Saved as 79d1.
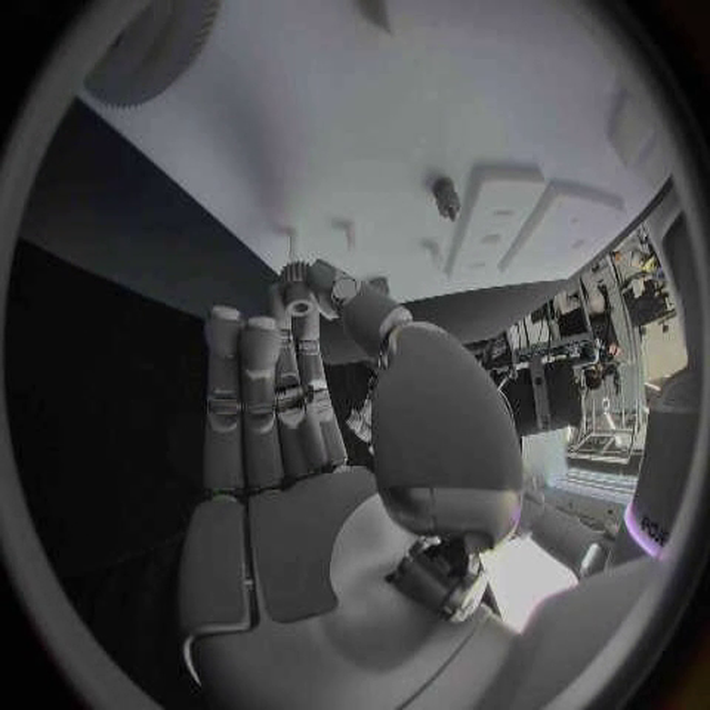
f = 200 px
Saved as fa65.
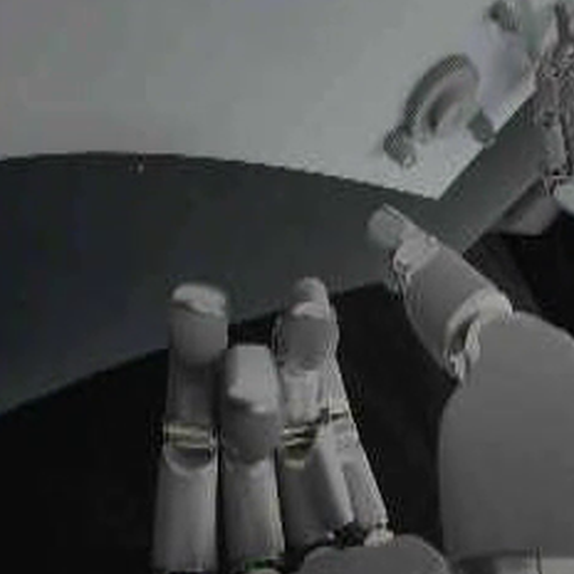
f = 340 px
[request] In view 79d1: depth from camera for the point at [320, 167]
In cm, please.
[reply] Maybe 8.7 cm.
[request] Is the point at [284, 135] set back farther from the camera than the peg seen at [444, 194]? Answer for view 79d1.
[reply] no
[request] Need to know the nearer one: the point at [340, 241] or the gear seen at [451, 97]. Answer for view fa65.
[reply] the gear seen at [451, 97]
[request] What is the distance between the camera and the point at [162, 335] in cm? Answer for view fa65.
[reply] The depth is 26.6 cm.
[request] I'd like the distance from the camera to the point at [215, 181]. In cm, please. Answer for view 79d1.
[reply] 7.8 cm.
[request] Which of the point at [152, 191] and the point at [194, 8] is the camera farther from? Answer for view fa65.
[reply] The point at [152, 191] lies farther out.
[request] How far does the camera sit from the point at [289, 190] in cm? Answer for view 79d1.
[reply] Roughly 9.6 cm from the viewpoint.
